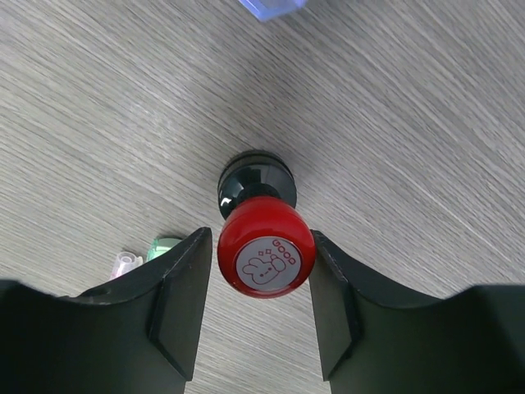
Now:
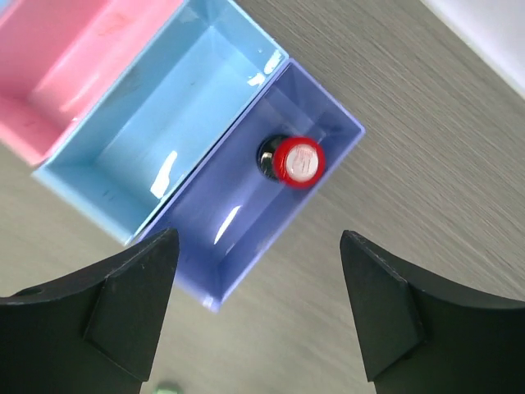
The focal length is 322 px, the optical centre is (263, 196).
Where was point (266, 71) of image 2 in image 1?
out of view
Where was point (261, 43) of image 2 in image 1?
out of view
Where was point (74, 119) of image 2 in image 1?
out of view
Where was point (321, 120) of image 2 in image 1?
out of view
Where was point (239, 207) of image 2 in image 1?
out of view
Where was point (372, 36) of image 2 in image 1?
out of view
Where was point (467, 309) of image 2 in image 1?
on the gripper
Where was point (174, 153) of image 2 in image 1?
out of view
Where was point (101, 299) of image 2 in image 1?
on the gripper
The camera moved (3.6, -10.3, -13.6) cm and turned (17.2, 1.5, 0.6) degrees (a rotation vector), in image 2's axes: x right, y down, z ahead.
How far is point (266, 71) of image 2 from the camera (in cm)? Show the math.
Same point in image 1: out of view, so can't triangulate
Estimated depth ≈ 26.9 cm
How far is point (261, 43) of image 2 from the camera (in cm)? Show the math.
Same point in image 1: out of view, so can't triangulate
Estimated depth ≈ 22.5 cm
